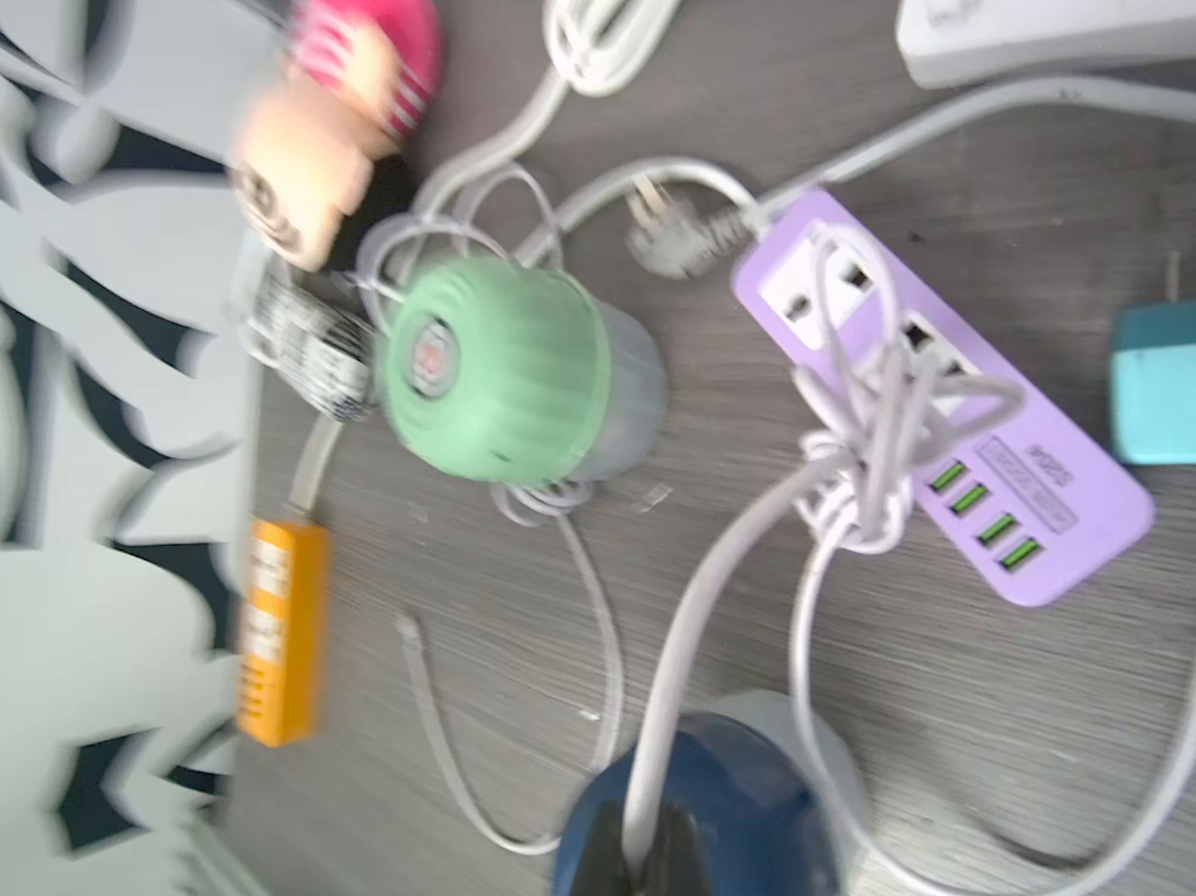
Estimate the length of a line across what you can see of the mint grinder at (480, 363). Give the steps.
True size ≈ 12.6 cm
Endpoints: (383, 327), (658, 429)
Apparent size = √((658 - 383)² + (429 - 327)²) = 293 px
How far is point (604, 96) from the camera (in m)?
0.33
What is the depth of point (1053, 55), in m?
0.20
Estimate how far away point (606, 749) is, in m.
0.33
